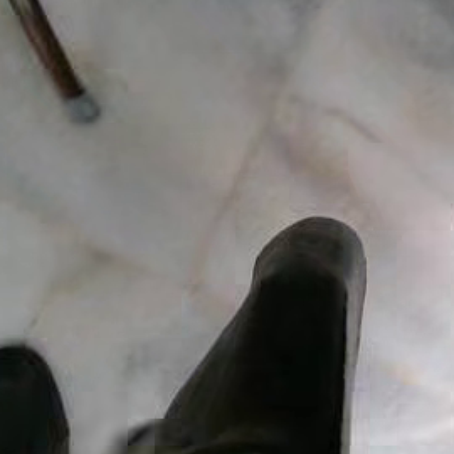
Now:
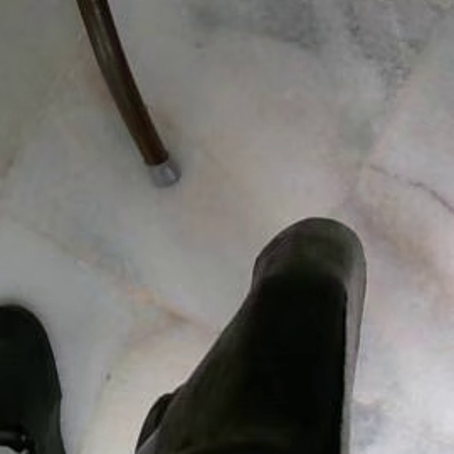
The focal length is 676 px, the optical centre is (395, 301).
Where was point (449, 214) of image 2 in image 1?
[368, 140]
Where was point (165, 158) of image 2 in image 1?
[82, 93]
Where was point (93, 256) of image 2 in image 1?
[14, 196]
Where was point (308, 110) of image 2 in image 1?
[223, 46]
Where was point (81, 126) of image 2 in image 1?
out of view
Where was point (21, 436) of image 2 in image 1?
moved
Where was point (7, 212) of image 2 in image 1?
out of view
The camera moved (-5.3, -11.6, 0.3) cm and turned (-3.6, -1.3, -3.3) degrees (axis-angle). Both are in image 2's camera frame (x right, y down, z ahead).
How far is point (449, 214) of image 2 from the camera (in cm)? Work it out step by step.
In image 1: (368, 140)
Lens distortion: small
Corrected for the turn = (368, 140) rotated by (3.6, 1.3, 3.3) degrees = (394, 94)
Shift in y = 94 - 214 = -120 px
Pixels from centre = 94 - 301 = -207 px
Depth = (focal length * move down - pixels from centre * move ahead) / shift = (676 * (-11.6) - (-207) * 0.3) / (-120) = (-7841.6 - (-62.1)) / (-120) = -7779.5 / (-120) = 64.8 cm
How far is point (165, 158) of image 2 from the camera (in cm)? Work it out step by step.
In image 1: (82, 93)
Lens distortion: small
Corrected for the turn = (82, 93) rotated by (3.6, 1.3, 3.3) degrees = (107, 30)
Shift in y = 30 - 158 = -128 px
Pixels from centre = 30 - 301 = -271 px
Depth = (focal length * move down - pixels from centre * move ahead) / shift = (676 * (-11.6) - (-271) * 0.3) / (-128) = (-7841.6 - (-81.3)) / (-128) = -7760.3 / (-128) = 60.6 cm
